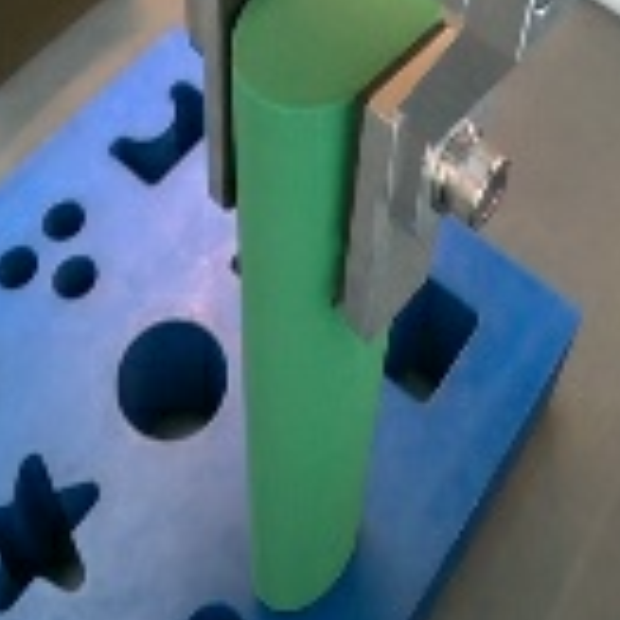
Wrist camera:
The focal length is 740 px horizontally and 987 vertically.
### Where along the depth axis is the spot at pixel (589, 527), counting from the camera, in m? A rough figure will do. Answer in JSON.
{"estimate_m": 0.31}

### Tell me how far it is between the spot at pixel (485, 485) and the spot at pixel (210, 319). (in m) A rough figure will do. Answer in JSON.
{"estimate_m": 0.12}

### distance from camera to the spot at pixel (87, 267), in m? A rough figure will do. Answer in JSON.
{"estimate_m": 0.31}

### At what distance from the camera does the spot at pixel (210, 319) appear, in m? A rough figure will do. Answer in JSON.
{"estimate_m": 0.30}

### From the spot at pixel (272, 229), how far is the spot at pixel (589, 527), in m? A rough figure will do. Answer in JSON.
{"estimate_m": 0.23}

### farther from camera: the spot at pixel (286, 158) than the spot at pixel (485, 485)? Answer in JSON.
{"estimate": false}

